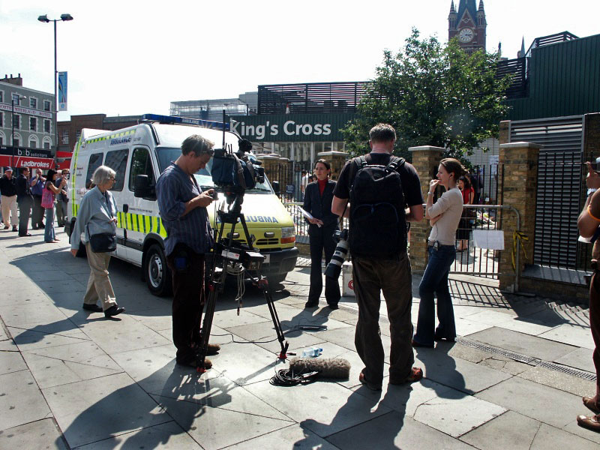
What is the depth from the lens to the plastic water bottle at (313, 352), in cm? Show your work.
Opposite edges: (302, 352), (322, 352)
Real size across the view: about 19.0 cm
Size in the image = 322 - 302 = 20 px
Focal length: about 500 px
Depth = focal length * real size / size in the image = 500 * 19.0 / 20 = 475.0 cm
